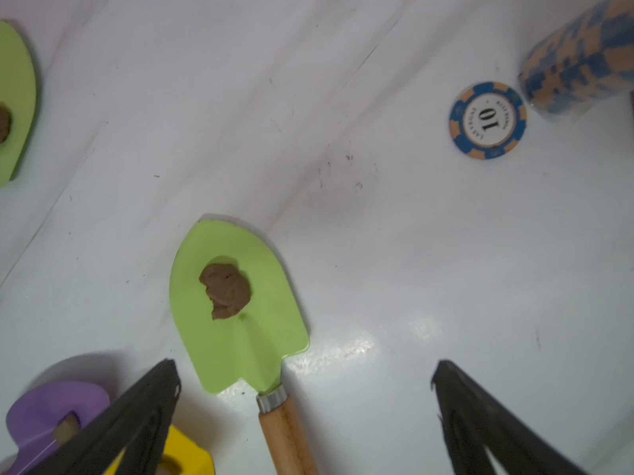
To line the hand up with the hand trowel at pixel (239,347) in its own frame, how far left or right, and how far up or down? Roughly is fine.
2 inches left, 2 inches down
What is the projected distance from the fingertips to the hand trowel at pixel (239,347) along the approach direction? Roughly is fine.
~2 inches
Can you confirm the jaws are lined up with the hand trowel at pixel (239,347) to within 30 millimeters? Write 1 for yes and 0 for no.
0
